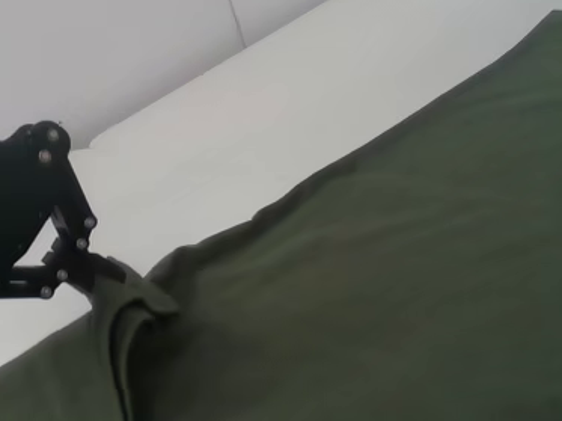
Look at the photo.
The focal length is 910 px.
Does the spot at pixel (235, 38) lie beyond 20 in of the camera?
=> Yes
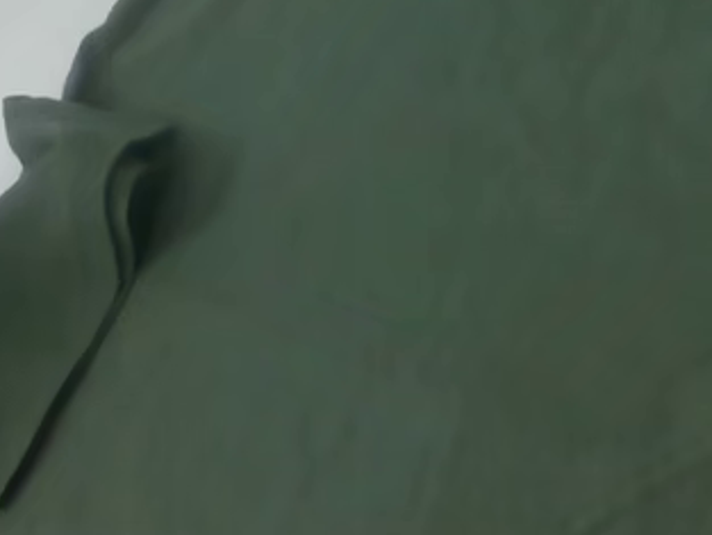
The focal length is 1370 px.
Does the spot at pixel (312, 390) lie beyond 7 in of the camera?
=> Yes
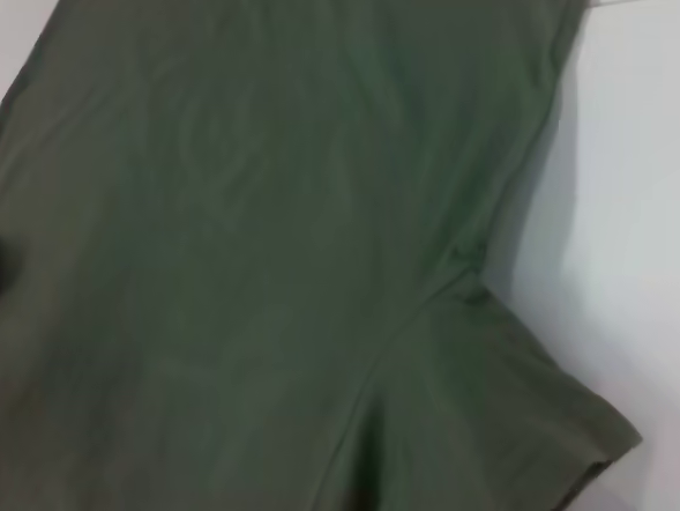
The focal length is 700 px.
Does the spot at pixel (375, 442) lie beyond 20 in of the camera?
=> No
